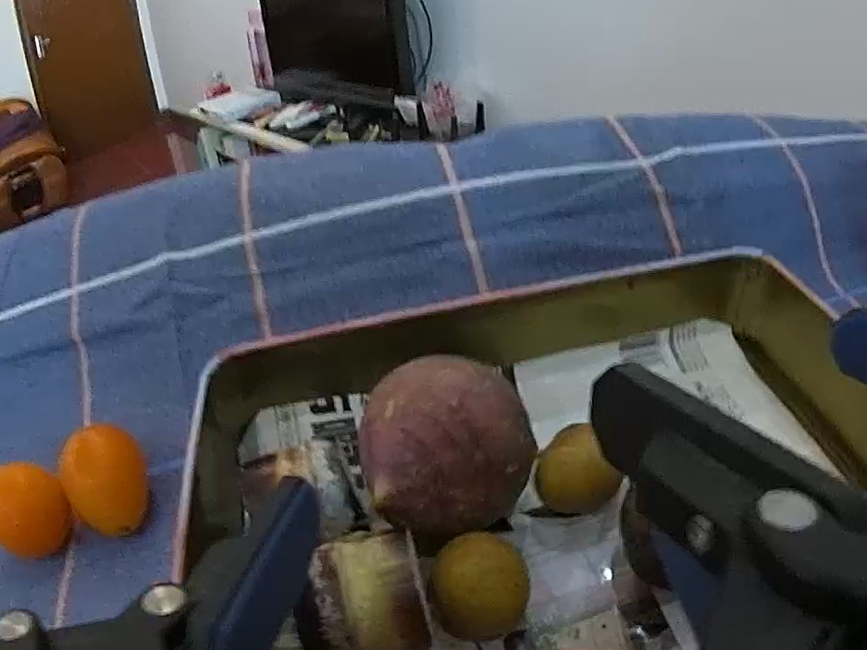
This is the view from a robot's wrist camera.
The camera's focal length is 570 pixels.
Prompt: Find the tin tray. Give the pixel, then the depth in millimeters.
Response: (481, 312), 184 millimeters

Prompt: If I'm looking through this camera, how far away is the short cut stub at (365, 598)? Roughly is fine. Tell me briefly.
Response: Looks like 115 millimeters.

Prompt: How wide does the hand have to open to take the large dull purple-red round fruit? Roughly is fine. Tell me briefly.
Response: Maybe 44 millimeters.

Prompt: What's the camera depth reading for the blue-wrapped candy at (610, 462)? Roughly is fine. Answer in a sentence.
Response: I don't see a blue-wrapped candy.

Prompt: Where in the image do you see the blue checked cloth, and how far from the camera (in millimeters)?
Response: (361, 261), 225 millimeters

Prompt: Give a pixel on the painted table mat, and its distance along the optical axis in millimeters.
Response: I can't see the painted table mat here.

